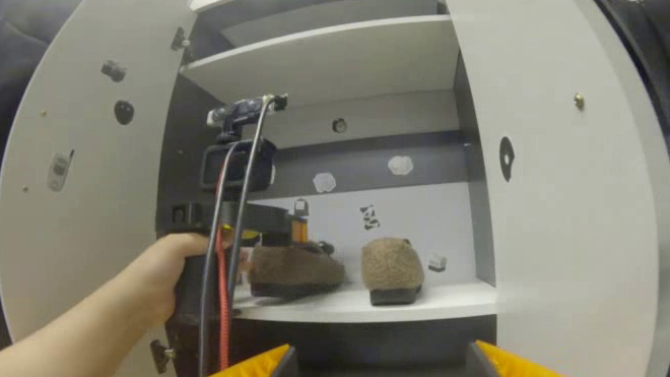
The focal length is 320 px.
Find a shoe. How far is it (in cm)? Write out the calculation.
Position in the image: (392, 262)
Edge pixels: (361, 272), (421, 270)
Apparent span = √((421 − 361)² + (272 − 270)²) = 60 px
Real span ≈ 7.1 cm
Depth = focal length × real span / apparent span = 320 × 7.1 / 60 = 37.9 cm
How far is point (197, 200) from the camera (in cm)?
53.1
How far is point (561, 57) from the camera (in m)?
0.132
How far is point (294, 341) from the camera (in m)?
0.618
